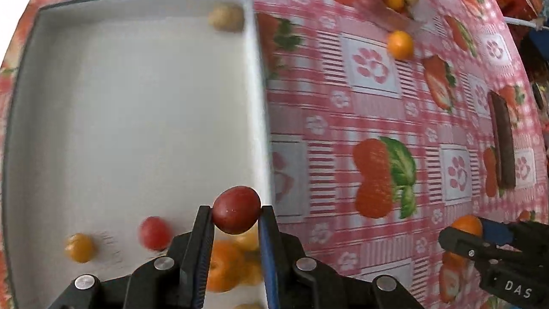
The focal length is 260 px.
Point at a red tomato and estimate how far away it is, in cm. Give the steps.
Location: (237, 207)
Opposite edges: (212, 210), (260, 210)
Span in pixels = 260 - 212 = 48 px
True span ≈ 2.2 cm
Distance = focal length × true span / span in pixels = 260 × 2.2 / 48 = 11.9 cm
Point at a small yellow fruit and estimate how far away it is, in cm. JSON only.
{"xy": [400, 42], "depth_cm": 24.5}
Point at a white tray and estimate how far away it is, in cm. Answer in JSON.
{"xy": [138, 115], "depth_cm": 21.1}
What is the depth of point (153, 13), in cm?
23.0
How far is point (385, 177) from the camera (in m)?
0.233
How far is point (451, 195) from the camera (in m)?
0.241
